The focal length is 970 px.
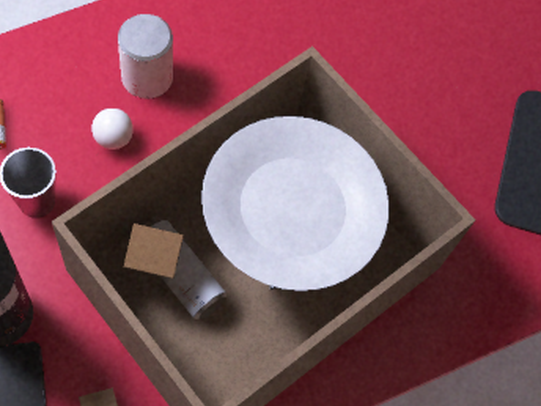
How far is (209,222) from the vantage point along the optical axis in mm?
1158

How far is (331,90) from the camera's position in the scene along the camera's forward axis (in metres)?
1.245

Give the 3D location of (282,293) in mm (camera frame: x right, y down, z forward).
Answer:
(15, 120, 1279)

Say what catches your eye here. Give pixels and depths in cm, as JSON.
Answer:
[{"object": "plate", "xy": [294, 203], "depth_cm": 120.3}, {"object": "box", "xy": [153, 250], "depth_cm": 116.4}, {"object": "can", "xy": [145, 55], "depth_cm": 128.0}]

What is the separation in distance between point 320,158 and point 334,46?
278 mm

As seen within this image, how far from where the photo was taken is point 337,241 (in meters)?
1.190

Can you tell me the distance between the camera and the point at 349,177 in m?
1.222

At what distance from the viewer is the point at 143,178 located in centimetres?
117.2

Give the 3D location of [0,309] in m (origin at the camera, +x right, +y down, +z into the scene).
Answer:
(-0.313, 0.123, 1.099)

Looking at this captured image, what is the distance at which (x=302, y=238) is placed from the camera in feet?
3.894

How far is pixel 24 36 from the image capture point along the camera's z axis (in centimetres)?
140.1

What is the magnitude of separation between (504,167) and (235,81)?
0.399 m

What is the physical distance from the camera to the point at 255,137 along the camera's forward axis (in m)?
1.217

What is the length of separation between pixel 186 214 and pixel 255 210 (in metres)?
0.152
